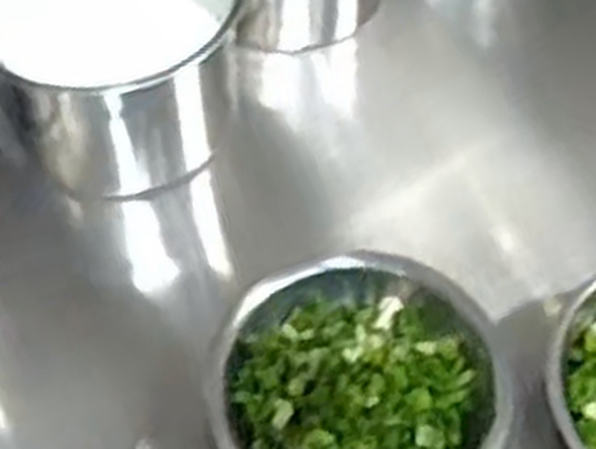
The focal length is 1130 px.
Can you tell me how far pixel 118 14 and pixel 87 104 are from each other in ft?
0.173

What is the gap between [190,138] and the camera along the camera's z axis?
2.238 feet

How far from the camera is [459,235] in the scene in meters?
1.174

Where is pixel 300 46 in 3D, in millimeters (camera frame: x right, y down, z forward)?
(2, -119, 750)

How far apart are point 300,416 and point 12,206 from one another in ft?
0.892

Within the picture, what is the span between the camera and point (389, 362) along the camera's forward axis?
1.808 ft

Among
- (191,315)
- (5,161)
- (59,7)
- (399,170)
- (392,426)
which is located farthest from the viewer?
(399,170)

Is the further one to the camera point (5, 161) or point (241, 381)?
point (5, 161)

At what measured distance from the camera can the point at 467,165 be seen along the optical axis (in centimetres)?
116.6

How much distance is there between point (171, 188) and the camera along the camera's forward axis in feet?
2.356

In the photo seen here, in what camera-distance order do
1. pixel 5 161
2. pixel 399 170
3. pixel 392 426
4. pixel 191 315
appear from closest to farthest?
pixel 392 426 < pixel 5 161 < pixel 191 315 < pixel 399 170

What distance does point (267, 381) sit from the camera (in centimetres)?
56.0

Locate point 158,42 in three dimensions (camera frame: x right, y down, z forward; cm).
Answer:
(-7.8, -10.1, 62.7)

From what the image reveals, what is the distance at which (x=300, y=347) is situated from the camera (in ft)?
1.846

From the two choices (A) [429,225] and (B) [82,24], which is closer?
(B) [82,24]

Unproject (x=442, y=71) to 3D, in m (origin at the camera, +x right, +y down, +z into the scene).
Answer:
(0.144, -0.153, 1.118)

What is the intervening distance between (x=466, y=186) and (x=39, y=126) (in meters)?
0.618

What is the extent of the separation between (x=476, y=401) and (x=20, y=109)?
28.9 cm

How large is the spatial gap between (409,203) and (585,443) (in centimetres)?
62.2

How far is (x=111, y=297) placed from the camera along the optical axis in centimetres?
74.5

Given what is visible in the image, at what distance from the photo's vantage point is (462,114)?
3.749 feet

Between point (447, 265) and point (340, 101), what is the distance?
41.5 centimetres

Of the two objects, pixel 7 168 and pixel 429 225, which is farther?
pixel 429 225
